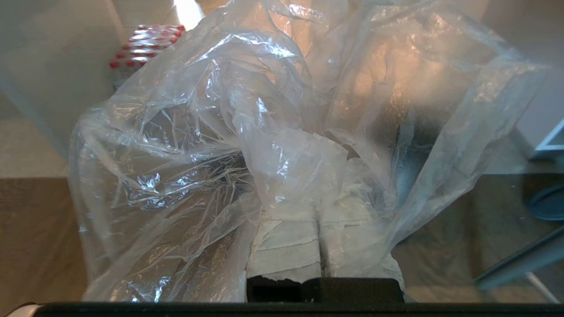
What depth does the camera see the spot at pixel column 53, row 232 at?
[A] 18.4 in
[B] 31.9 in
[B]

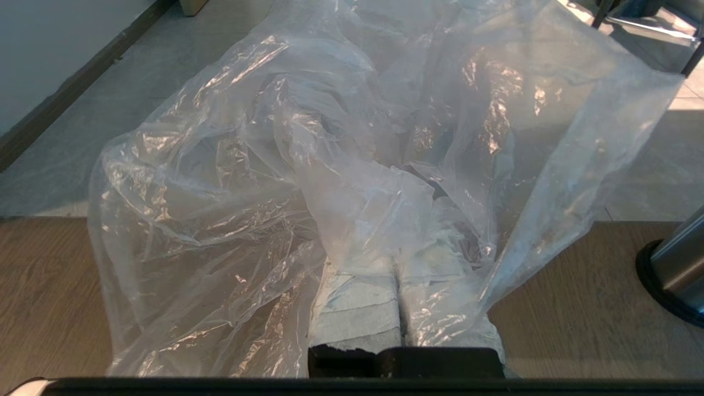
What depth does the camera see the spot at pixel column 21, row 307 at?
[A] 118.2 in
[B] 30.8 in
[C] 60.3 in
[B]

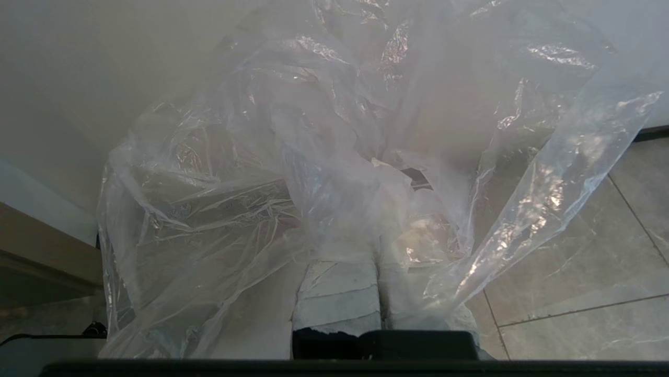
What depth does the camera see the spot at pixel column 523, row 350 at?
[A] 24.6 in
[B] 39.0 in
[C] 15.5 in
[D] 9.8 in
[A]

